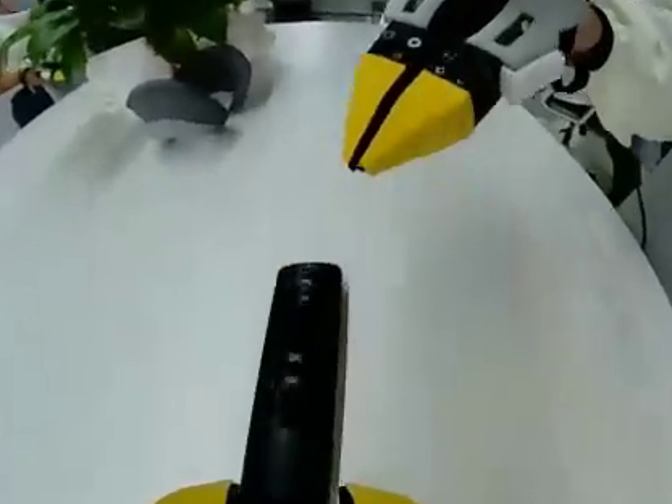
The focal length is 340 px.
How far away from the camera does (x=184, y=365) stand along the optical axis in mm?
162

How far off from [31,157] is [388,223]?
0.603 meters

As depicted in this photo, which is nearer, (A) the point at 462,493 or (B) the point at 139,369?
(A) the point at 462,493

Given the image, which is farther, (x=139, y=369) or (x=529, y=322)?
(x=529, y=322)

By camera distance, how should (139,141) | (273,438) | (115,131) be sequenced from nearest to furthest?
1. (273,438)
2. (139,141)
3. (115,131)

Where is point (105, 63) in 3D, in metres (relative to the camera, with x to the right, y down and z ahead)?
(-0.305, -0.288, 0.350)

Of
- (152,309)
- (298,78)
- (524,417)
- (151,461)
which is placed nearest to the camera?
(151,461)

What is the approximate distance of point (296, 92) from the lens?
0.444 meters

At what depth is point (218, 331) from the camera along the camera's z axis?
0.585 ft

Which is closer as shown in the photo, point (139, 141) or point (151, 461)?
point (151, 461)

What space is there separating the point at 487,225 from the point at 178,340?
9.16 inches

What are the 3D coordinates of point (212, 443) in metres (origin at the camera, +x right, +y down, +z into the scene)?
(-0.057, 0.088, 0.134)

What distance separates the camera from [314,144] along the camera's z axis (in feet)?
1.075

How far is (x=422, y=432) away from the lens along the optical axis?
0.143m

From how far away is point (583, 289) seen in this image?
21.1 centimetres

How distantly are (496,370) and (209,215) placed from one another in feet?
0.735

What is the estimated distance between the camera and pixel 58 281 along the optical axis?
20.3 cm

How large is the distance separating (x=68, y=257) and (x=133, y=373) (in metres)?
0.145

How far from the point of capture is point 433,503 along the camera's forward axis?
0.386ft

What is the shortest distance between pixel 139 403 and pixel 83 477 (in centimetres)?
5.5

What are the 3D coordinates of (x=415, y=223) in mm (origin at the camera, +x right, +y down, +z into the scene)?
(58, -22, 246)

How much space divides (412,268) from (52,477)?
0.828 ft

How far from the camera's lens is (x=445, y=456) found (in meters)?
0.134
